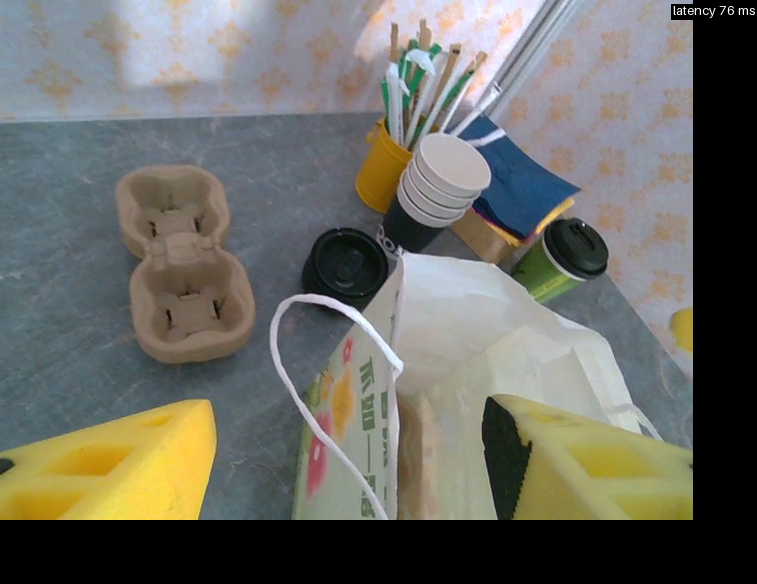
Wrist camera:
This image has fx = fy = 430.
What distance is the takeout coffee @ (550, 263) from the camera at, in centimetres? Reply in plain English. The takeout coffee @ (550, 263) sits 53.4cm from the camera.
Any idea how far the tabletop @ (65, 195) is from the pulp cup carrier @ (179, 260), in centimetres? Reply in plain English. Measured point to point, the tabletop @ (65, 195) and the pulp cup carrier @ (179, 260) are 19.0cm apart.
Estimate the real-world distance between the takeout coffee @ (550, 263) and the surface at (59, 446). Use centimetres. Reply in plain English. The 3D distance between the takeout coffee @ (550, 263) and the surface at (59, 446) comes to 55.9cm.
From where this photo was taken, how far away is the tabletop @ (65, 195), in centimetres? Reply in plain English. The tabletop @ (65, 195) appears at a camera distance of 48.0cm.
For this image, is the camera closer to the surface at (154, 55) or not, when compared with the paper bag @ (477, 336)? Nope.
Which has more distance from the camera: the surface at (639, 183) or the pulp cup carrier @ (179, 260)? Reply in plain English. Between the surface at (639, 183) and the pulp cup carrier @ (179, 260), the one that lies farther from the camera is the surface at (639, 183).
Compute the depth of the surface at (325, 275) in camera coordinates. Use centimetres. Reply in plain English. The distance between the camera and the surface at (325, 275) comes out to 46.5cm.
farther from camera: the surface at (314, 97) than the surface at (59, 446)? Yep.
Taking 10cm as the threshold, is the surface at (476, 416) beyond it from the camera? Yep.
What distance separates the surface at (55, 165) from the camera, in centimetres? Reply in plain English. From the viewpoint of this photo, the surface at (55, 165) is 49.6cm away.
